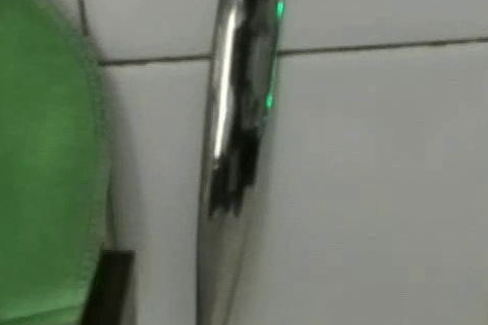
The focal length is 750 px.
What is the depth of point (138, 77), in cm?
19.7
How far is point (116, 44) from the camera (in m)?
0.194
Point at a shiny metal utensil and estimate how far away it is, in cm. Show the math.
Pixel: (242, 75)
Edges: (203, 158), (257, 165)
Span in the image = sqrt((257 - 203)^2 + (165 - 158)^2) = 54 px
Physical span: about 1.5 cm
Distance from the camera = focal length * physical span / span in the image = 750 * 1.5 / 54 = 20.8 cm
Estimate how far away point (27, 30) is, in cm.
18.2
